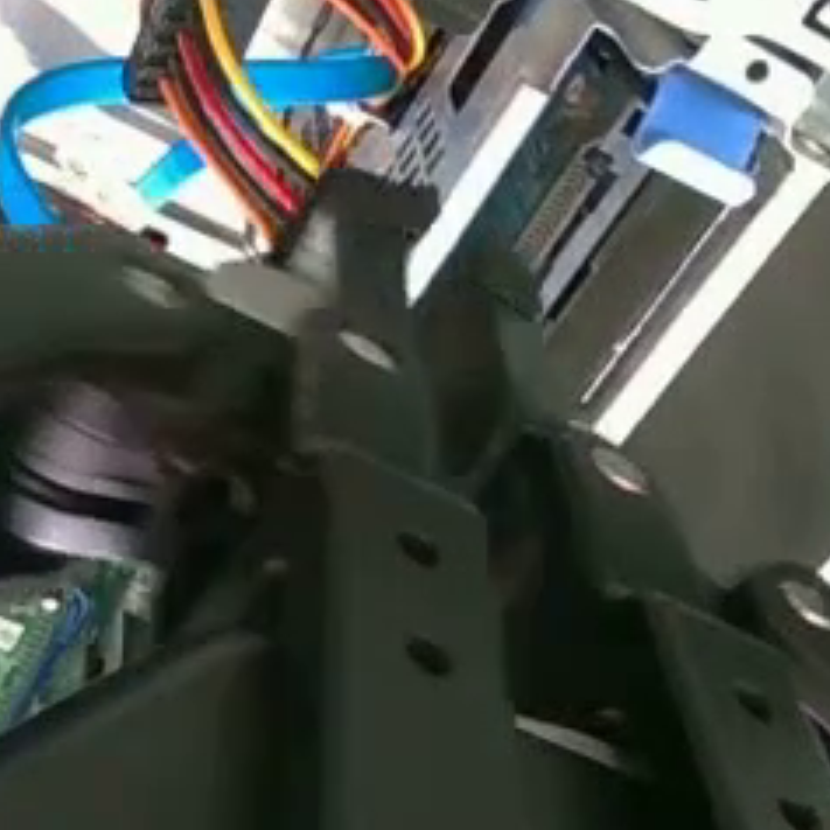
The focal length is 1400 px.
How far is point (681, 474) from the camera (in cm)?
30.3
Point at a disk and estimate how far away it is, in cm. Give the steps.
Position in the image: (681, 124)
Endpoints: (646, 107), (756, 161)
Span in pixels = sqrt((756 - 646)^2 + (161 - 107)^2) = 123 px
Physical span: about 1.7 cm
Distance from the camera = focal length * physical span / span in pixels = 1400 * 1.7 / 123 = 19.3 cm
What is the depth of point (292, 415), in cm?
11.3
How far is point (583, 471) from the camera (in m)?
0.12
